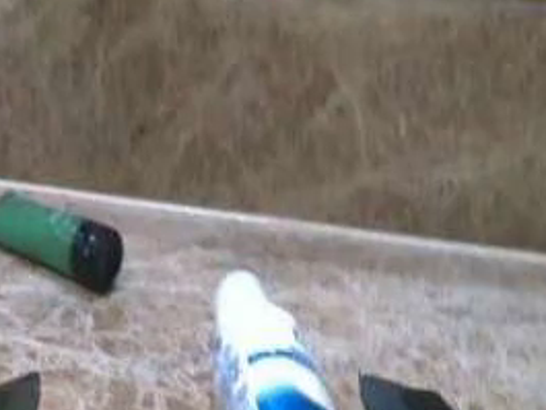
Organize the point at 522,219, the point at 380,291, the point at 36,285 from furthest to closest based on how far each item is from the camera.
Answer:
the point at 522,219, the point at 380,291, the point at 36,285

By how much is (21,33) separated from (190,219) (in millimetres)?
143

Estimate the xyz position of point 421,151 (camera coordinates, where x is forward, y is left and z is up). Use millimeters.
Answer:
(450, -92, 26)

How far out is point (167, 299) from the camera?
34.5cm

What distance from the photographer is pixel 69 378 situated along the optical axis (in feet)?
0.912

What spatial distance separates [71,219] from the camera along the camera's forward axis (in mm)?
343

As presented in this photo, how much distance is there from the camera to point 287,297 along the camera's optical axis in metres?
0.369

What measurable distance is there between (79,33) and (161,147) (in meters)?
0.077

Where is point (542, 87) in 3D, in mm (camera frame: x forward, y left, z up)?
(445, -164, 55)

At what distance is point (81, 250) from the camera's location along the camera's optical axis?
13.08 inches

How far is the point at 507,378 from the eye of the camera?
0.336 metres

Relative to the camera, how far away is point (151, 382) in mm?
285

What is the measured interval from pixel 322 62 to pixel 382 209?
8.3 cm

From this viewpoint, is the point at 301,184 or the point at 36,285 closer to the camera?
the point at 36,285

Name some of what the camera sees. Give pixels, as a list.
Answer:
- white-and-blue tube [258,371]

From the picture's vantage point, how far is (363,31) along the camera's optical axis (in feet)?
1.412

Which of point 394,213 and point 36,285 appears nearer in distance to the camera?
point 36,285

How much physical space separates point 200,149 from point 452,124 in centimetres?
16.0
